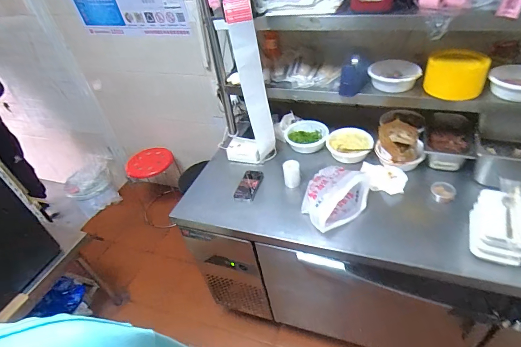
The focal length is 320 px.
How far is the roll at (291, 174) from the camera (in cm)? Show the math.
Edges: (289, 159), (293, 188)
Actual span across the view: about 9.9 cm
Span in pixels = sqrt((293 - 289)^2 + (188 - 159)^2) = 29 px
Distance from the camera = focal length * actual span / span in pixels = 320 * 9.9 / 29 = 109.2 cm
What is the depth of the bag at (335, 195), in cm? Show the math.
Edges: (302, 200), (367, 200)
Actual span across the view: about 19.7 cm
Span in pixels = 367 - 302 = 65 px
Distance from the camera = focal length * actual span / span in pixels = 320 * 19.7 / 65 = 97.0 cm
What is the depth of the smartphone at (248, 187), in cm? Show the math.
Edges: (255, 170), (241, 200)
Actual span across the view: about 11.9 cm
Span in pixels = sqrt((255 - 241)^2 + (200 - 170)^2) = 33 px
Distance from the camera = focal length * actual span / span in pixels = 320 * 11.9 / 33 = 115.4 cm
